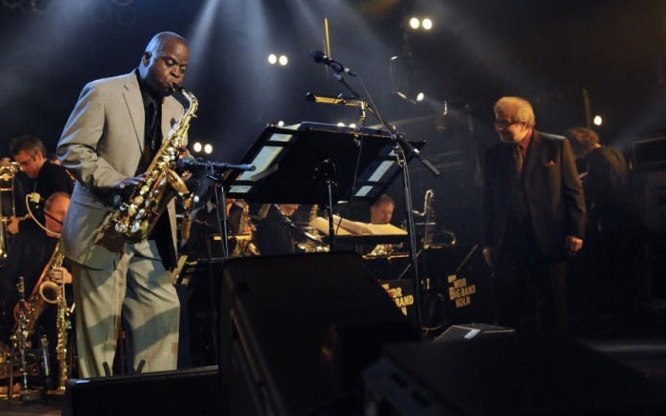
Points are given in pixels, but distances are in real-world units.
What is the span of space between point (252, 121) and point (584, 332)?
7.56 meters

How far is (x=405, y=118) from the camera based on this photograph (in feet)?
42.7

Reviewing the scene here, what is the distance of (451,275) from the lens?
8.47 m

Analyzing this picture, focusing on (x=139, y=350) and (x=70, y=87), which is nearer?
(x=139, y=350)

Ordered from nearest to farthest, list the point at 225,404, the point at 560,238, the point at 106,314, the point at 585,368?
the point at 585,368, the point at 225,404, the point at 106,314, the point at 560,238

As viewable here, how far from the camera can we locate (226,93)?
15.5 metres

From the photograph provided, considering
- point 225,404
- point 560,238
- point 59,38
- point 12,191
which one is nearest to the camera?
point 225,404

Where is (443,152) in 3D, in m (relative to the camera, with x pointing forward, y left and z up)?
(11.72, -1.50, 0.75)

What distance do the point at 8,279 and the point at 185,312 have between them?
8.41ft

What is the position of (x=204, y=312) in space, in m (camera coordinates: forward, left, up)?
(7.06, 1.06, -0.87)

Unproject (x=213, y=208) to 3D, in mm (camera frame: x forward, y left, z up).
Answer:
(6208, 868, 0)

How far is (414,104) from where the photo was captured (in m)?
13.0

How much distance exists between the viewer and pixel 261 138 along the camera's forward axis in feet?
14.1

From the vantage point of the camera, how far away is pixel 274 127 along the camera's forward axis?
4296 millimetres

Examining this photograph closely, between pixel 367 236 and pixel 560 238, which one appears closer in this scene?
pixel 560 238

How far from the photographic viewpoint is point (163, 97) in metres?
4.91

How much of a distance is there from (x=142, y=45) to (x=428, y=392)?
13.6 metres

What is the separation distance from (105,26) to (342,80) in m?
10.3

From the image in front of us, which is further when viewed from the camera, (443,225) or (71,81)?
(71,81)

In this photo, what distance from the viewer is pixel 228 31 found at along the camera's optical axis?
577 inches

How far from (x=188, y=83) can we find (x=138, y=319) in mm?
10873

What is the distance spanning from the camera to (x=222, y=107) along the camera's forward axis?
616 inches

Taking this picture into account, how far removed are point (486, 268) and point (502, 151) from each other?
315cm
